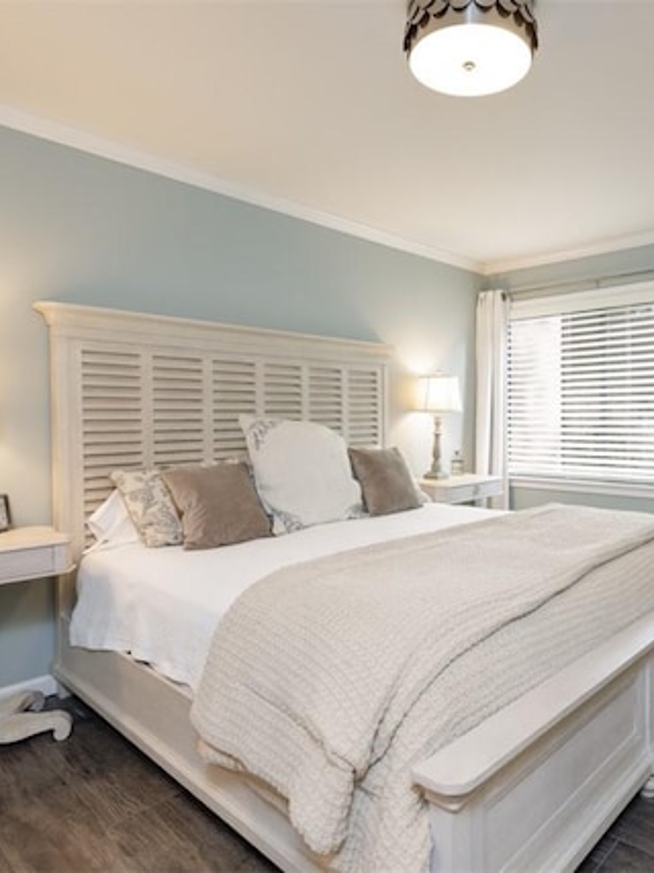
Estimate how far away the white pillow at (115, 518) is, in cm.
260.4
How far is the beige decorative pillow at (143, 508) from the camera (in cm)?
251.0
